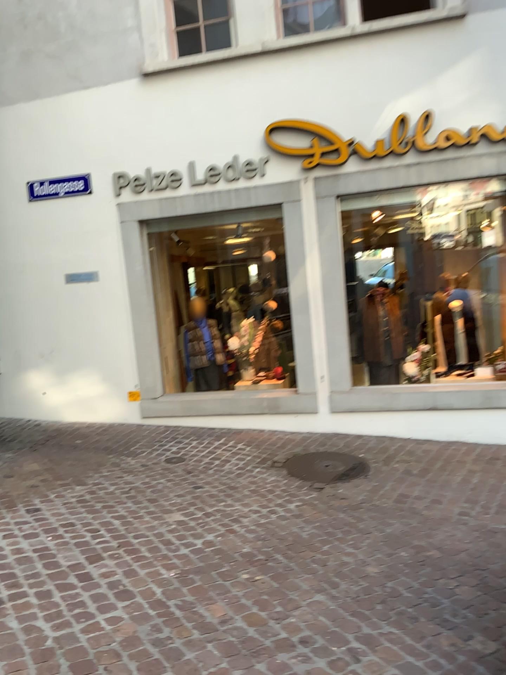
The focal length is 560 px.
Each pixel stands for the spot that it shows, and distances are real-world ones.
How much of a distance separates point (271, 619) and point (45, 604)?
1.02 m

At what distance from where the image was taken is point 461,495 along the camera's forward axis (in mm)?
4027

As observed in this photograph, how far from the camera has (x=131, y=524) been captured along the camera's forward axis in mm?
3447

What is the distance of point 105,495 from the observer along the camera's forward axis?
12.9 ft

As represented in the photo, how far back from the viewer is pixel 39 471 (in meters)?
4.43

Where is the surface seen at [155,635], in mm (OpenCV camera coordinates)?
(-409, 1245, 2328)

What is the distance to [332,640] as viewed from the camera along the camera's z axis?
2.33 meters

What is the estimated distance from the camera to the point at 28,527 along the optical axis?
11.0 feet

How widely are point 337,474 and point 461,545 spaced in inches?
54.6

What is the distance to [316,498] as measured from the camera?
13.1 ft

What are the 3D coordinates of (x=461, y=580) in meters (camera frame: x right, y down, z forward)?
(1.05, 1.24, 2.85)

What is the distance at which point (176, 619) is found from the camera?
2441 millimetres

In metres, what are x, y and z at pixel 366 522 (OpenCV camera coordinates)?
(0.72, 1.19, 3.58)

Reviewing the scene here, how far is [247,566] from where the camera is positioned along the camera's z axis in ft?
9.64
